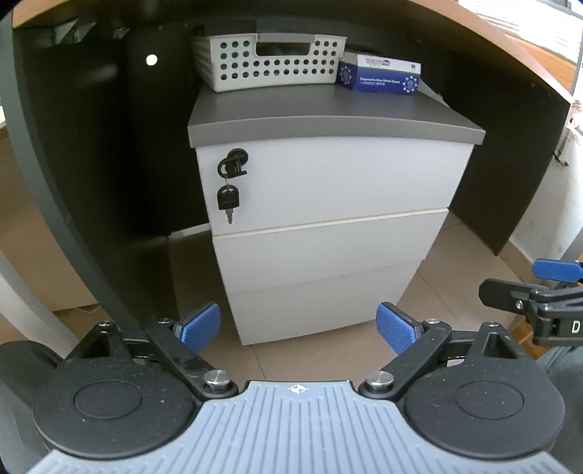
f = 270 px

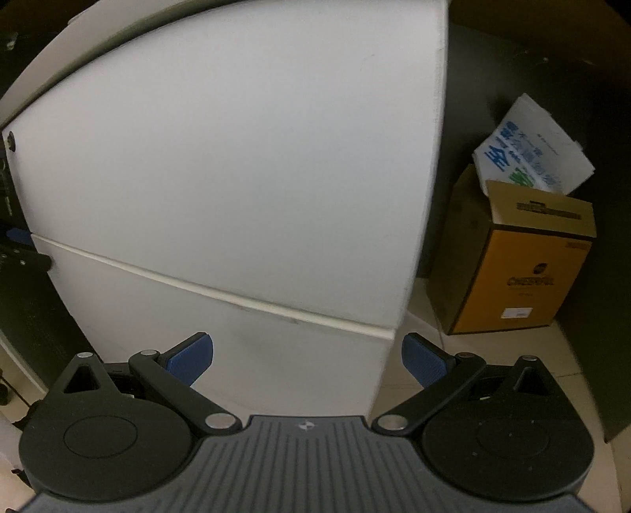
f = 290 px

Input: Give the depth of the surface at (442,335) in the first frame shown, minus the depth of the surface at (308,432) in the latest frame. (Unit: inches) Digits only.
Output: 1.0
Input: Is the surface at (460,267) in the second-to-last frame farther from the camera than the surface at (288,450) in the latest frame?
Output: Yes.
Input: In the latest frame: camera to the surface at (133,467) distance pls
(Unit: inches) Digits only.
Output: 1.6
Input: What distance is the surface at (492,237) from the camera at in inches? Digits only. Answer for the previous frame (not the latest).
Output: 48.4
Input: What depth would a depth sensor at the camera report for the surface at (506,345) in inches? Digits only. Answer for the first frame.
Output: 2.7
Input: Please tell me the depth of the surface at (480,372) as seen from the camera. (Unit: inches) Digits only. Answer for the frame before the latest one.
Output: 2.2
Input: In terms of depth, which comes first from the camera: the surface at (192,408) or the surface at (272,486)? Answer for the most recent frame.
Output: surface at (272,486)
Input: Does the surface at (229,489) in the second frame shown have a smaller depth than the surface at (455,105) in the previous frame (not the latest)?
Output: Yes.
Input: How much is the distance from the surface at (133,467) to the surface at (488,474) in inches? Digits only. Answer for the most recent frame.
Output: 2.5
